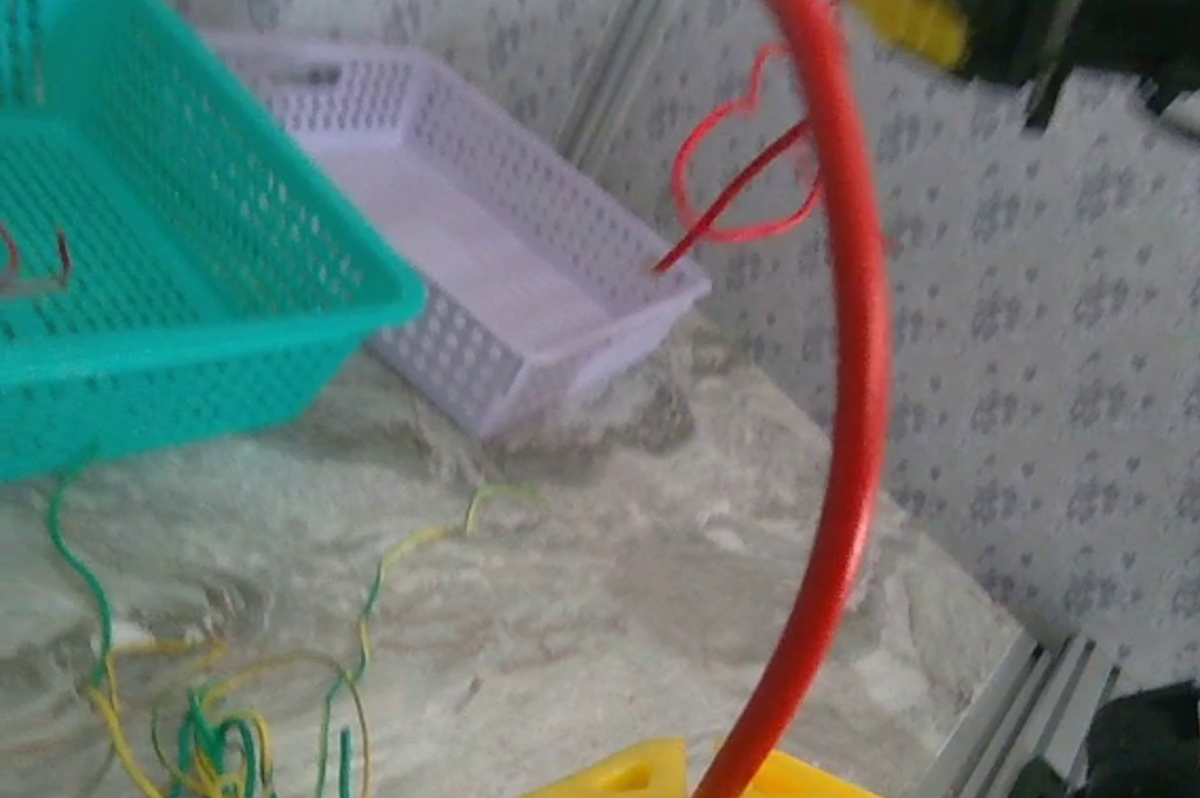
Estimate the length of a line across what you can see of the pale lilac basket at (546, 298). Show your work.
True size ≈ 34.2 cm
Edges: (227, 64), (615, 373)
Size in pixels = √((615 - 227)² + (373 - 64)²) = 496 px
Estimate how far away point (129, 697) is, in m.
0.324
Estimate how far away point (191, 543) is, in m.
0.382
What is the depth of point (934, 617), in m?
0.654
